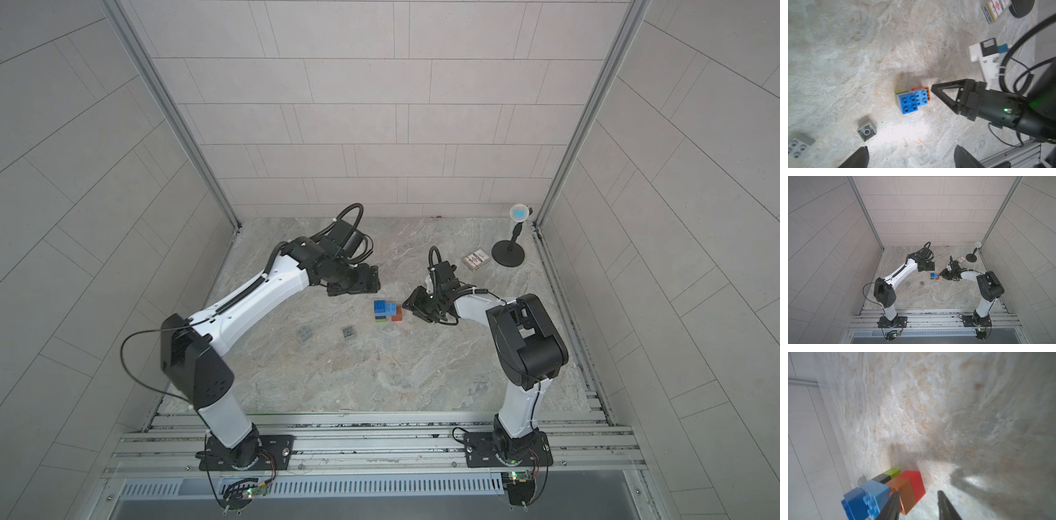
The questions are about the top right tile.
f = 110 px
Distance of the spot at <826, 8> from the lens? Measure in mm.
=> I'd estimate 197 mm.
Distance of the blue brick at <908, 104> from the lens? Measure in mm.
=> I'd estimate 217 mm.
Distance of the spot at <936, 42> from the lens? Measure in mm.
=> I'd estimate 296 mm.
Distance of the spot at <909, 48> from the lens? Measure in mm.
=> I'd estimate 267 mm.
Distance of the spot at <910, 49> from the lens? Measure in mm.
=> I'd estimate 269 mm.
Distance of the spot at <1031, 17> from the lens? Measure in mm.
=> I'd estimate 439 mm.
